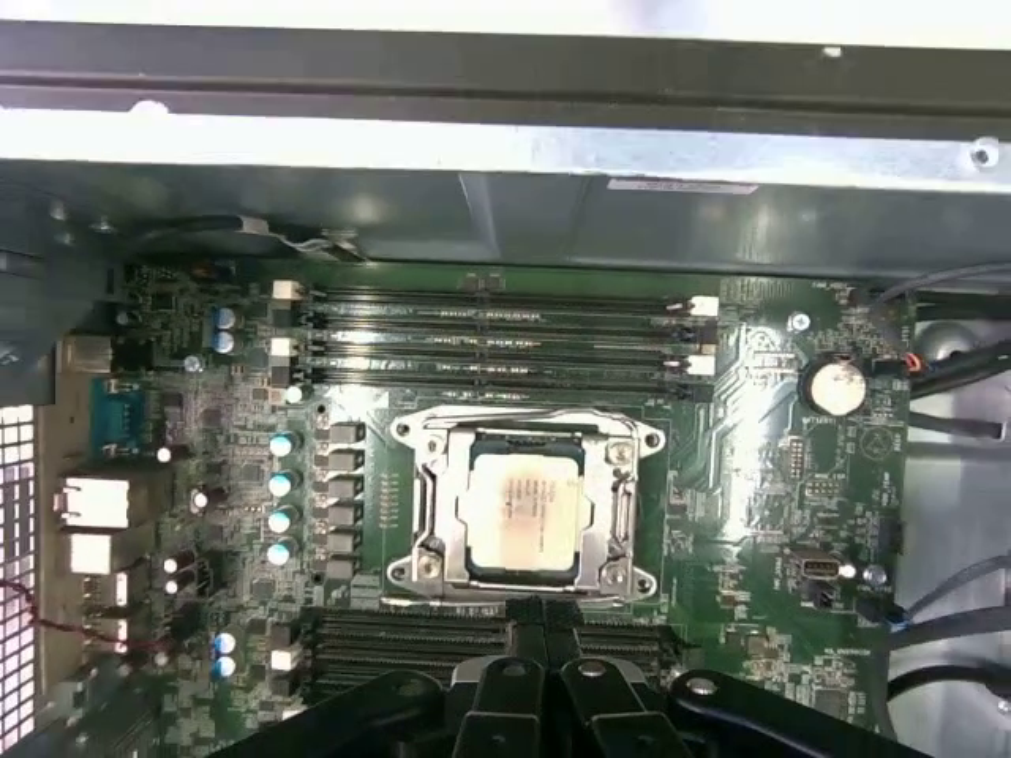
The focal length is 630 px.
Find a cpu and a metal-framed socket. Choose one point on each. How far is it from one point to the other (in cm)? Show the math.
Cpu: at (522, 502), depth ~ 23.4 cm
Metal-framed socket: at (414, 545), depth ~ 24.0 cm
Difference in the image plane ~ 4.5 cm
Depth difference = 24.0 - 23.4 = 0.6 cm
Distance = sqrt(difference in the image plane**2 + depth difference**2) = sqrt(4.5**2 + 0.6**2) = 4.5 cm
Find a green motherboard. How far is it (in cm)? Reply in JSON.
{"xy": [759, 458], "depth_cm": 23.9}
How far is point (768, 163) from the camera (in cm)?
8.7
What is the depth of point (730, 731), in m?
0.101
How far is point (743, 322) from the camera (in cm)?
23.7
